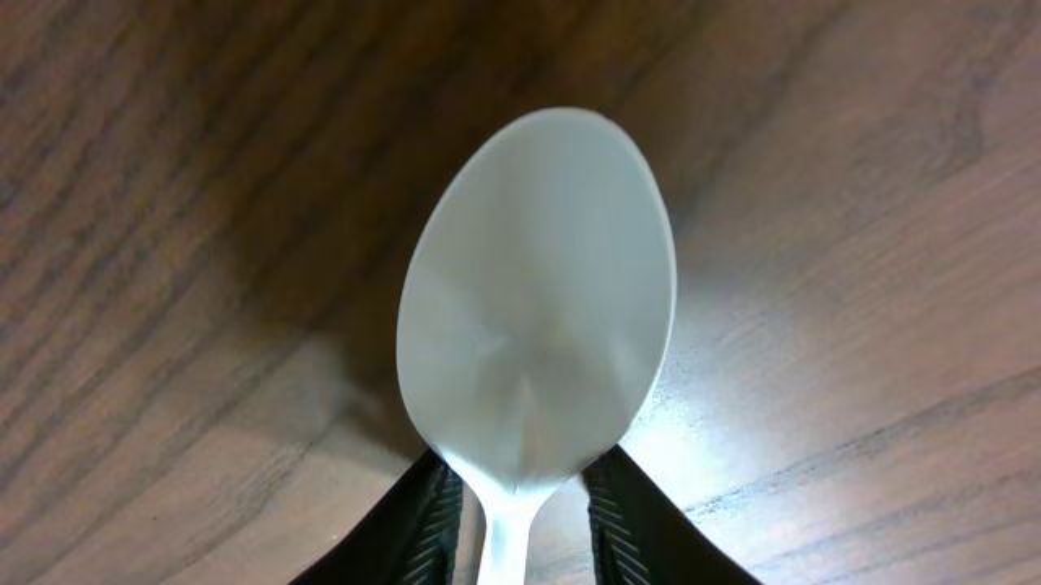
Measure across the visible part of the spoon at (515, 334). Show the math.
Actual size: about 4.2 cm
Endpoints: (409, 268), (636, 410)
Size in pixels = sqrt((636 - 409)^2 + (410 - 268)^2) = 268 px
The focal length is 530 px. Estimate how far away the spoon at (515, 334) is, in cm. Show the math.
Depth = focal length * actual size / size in pixels = 530 * 4.2 / 268 = 8.3 cm
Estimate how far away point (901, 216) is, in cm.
7.8
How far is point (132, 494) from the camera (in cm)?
9.6
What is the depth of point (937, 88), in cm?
7.1
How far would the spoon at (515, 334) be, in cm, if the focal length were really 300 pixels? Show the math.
Depth = focal length * actual size / size in pixels = 300 * 4.2 / 268 = 4.7 cm
